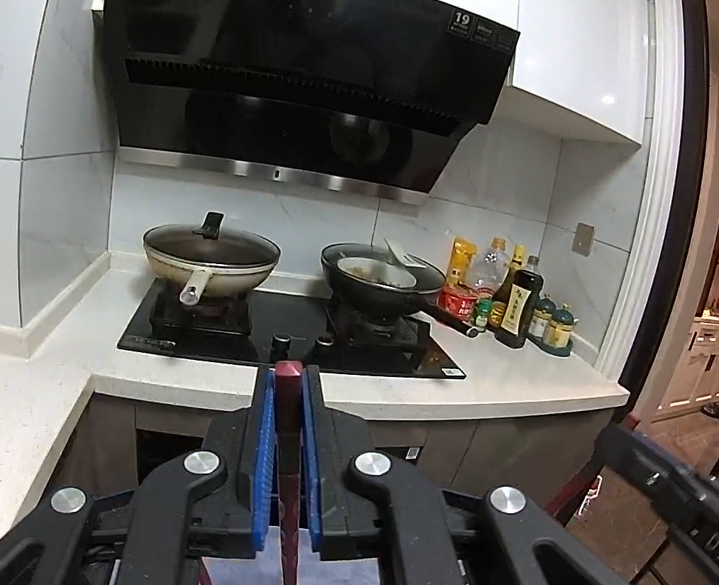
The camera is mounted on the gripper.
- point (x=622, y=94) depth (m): 0.98
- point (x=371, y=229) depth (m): 1.34
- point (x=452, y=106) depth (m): 0.93
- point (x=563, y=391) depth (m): 1.02
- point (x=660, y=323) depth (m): 1.07
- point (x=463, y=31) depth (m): 0.81
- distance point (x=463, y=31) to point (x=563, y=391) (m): 0.88
